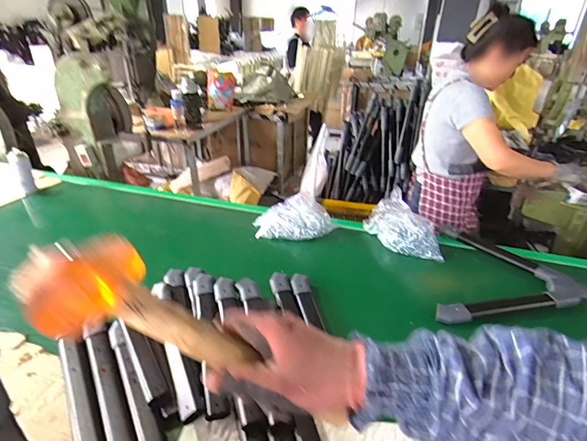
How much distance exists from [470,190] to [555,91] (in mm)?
417

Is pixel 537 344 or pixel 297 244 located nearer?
pixel 537 344

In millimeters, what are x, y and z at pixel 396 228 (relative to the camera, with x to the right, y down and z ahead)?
(334, 26, 1149)

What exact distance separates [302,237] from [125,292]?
37.10 inches

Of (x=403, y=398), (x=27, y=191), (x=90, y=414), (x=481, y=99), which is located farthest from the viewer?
(x=27, y=191)

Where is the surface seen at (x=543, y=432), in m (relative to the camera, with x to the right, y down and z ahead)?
(0.194, 0.164, 0.275)

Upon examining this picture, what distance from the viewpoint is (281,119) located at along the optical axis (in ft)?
9.12

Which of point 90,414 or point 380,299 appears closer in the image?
point 90,414

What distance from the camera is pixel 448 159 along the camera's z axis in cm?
131.9

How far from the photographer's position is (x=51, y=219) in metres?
1.53

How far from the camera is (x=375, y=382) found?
272 mm

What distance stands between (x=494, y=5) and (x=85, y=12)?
5.738 feet

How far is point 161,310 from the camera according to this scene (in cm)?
28.9

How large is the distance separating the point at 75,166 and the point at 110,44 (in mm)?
664

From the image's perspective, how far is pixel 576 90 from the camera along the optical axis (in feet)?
3.57

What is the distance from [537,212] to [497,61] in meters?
0.60

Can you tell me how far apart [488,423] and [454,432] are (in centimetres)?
2.8

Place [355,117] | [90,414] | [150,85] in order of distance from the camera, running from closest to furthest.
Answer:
[90,414], [150,85], [355,117]

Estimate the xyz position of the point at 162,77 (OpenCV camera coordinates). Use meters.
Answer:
(-0.944, -1.030, 2.551)

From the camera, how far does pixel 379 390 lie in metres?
0.28

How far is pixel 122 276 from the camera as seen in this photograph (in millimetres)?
287

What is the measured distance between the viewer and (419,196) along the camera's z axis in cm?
145.8

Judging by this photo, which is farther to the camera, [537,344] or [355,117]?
[355,117]
